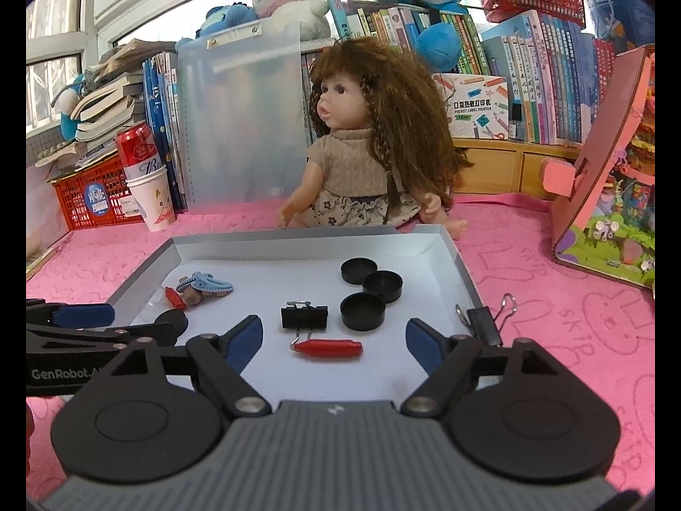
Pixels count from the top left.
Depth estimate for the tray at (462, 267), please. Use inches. The camera is separated from the tray at (462, 267) by 8.4 in.
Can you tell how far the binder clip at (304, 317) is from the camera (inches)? The binder clip at (304, 317) is at a depth of 8.3 in.
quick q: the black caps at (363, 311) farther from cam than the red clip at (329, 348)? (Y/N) Y.
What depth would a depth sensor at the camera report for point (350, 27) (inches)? From the lens, point (350, 27) is about 14.2 in away.
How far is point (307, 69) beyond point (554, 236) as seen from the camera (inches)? The additional distance from the camera to point (307, 69), beyond point (554, 236), is 4.6 in.
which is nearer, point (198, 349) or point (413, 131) Of point (413, 131) and point (198, 349), the one nearer the lens is point (198, 349).
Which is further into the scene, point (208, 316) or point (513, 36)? Checking point (208, 316) against point (513, 36), the farther from the camera turns out to be point (513, 36).
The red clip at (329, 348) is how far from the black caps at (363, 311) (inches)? The black caps at (363, 311) and the red clip at (329, 348) are 1.7 in apart.
